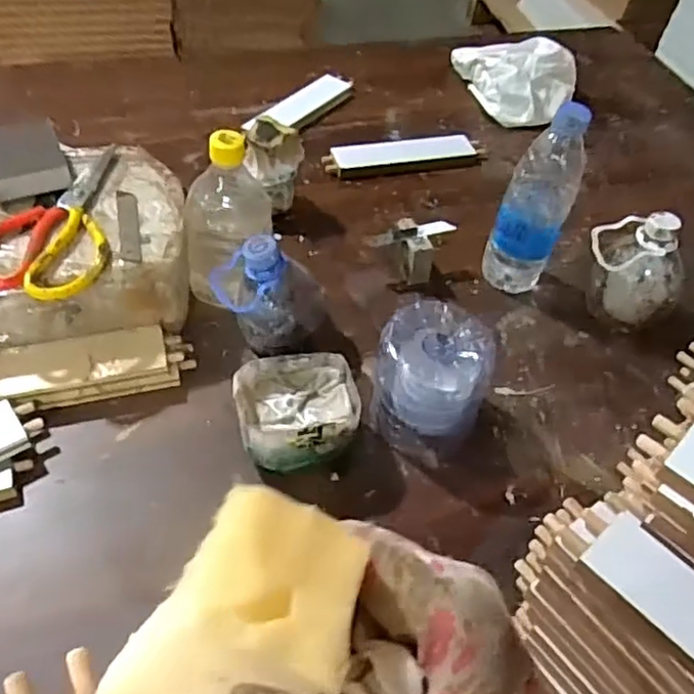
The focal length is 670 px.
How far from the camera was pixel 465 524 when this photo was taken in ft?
1.875

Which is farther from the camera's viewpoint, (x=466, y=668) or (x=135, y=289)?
(x=135, y=289)

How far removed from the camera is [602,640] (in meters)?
0.414

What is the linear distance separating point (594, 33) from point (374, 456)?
91.0cm

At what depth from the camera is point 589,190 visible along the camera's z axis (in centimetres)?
91.8

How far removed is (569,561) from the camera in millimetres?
408

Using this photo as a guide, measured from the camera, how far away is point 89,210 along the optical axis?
62.3 cm

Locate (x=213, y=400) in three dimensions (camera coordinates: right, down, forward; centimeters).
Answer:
(-12.3, 5.0, 62.2)

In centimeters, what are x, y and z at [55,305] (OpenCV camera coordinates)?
(-25.6, -3.6, 59.4)

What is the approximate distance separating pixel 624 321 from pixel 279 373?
37.2 centimetres

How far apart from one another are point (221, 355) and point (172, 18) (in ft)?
4.432

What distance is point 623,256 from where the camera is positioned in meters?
0.695

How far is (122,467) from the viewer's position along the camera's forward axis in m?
0.573

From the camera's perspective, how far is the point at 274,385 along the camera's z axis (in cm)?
59.1

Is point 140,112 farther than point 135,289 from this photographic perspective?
Yes

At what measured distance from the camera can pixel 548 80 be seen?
989 millimetres

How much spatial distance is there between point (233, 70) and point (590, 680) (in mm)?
903

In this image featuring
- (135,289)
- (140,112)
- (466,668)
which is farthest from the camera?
(140,112)

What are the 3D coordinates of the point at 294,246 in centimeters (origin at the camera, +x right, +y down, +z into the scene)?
(-6.0, -11.4, 76.6)

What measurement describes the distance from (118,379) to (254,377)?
130 millimetres

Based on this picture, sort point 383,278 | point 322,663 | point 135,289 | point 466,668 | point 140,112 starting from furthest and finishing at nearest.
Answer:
point 140,112, point 383,278, point 135,289, point 466,668, point 322,663

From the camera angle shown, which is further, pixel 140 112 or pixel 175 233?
pixel 140 112

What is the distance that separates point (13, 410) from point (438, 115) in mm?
691
